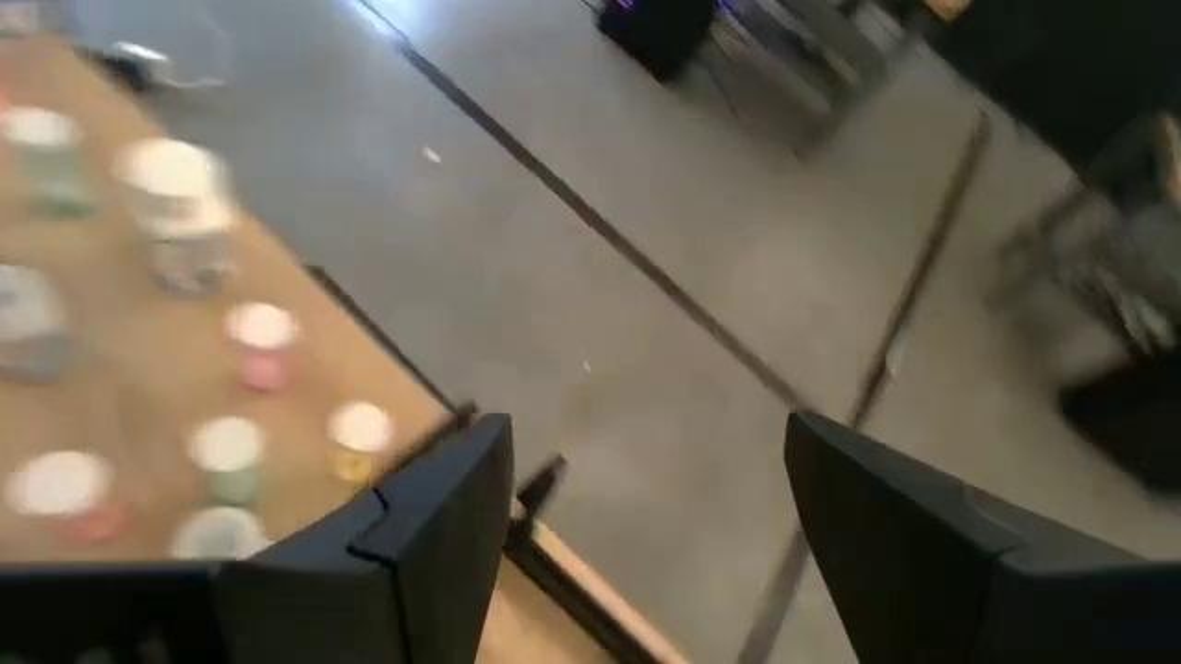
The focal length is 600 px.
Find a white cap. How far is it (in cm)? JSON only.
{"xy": [227, 439], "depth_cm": 27.5}
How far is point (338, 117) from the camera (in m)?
1.813
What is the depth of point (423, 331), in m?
1.546
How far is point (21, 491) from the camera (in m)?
0.235
